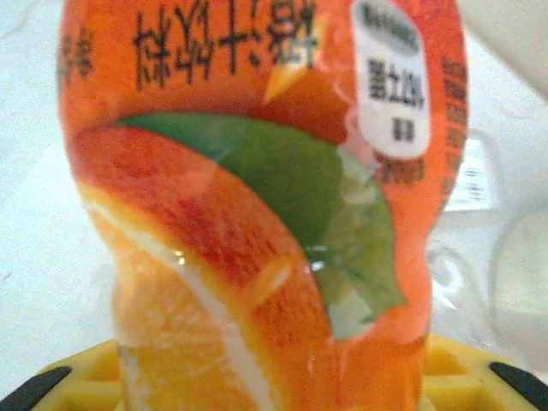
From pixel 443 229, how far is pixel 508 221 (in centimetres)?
10.1

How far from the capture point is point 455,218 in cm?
26.9

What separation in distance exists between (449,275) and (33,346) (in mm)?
272

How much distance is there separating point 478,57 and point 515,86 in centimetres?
6.9

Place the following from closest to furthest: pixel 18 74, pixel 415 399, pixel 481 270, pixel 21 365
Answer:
pixel 415 399 < pixel 21 365 < pixel 18 74 < pixel 481 270

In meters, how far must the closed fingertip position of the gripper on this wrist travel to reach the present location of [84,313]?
0.16

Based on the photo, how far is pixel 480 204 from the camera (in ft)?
0.90

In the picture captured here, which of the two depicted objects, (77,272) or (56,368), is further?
(77,272)

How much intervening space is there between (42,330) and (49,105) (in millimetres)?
135

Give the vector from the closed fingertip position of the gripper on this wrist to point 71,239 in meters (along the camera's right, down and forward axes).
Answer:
(-0.124, -0.014, 0.108)

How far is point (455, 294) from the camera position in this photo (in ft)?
0.82

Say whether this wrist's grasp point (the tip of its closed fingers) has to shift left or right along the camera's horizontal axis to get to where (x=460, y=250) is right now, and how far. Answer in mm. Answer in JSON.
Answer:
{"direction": "right", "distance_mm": 181}

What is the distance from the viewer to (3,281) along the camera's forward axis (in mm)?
185

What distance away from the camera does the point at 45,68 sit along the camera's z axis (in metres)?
0.21

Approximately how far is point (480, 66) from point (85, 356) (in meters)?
0.48

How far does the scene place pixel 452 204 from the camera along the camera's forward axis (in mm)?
264

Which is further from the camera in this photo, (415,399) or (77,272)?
(77,272)

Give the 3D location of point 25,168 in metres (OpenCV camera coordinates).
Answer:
(-0.149, -0.022, 0.199)

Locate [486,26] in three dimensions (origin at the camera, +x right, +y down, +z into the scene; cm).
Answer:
(25.3, -21.4, 39.8)

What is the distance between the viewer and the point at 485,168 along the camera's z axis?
28.4 cm

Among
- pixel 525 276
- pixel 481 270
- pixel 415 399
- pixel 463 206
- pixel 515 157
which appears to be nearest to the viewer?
pixel 415 399

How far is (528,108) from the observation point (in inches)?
16.57

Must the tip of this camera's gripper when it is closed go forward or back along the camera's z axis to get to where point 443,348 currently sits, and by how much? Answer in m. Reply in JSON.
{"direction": "back", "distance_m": 0.024}

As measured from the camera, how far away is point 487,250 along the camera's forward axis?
1.130 ft

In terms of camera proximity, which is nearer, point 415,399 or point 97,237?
point 415,399

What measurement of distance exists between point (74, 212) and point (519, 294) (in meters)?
0.37

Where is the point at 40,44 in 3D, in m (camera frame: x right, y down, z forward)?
(-0.151, -0.103, 0.215)
